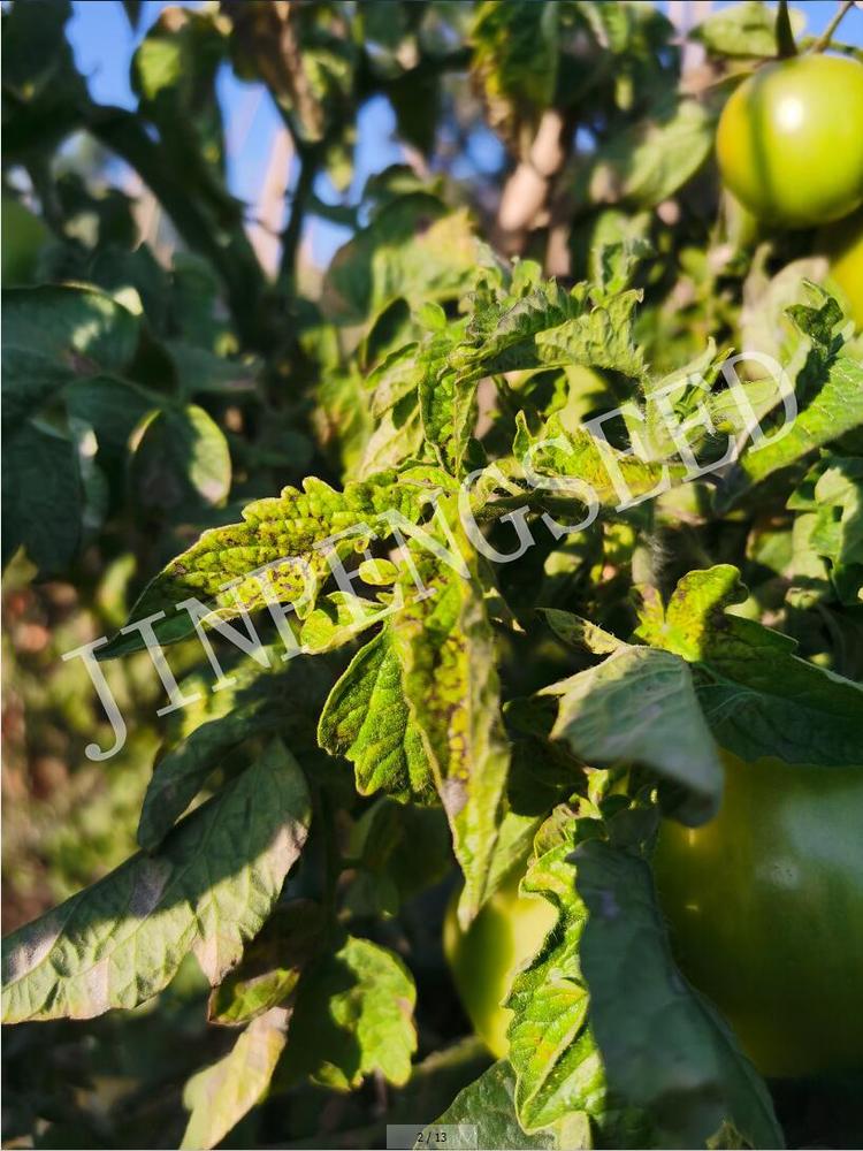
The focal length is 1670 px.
farthest of the tomato leaf seen at <643, 723> and the green tomato fruit seen at <494, 955> ... the green tomato fruit
the spot at <224, 817>/the spot at <508, 9> closer to camera ... the spot at <224, 817>
distance to the spot at <771, 573> minus distance to the spot at <632, 932> ... 16 cm
measured distance the green tomato fruit seen at <494, 955> to the tomato leaf seen at <643, 723> ... 17 cm
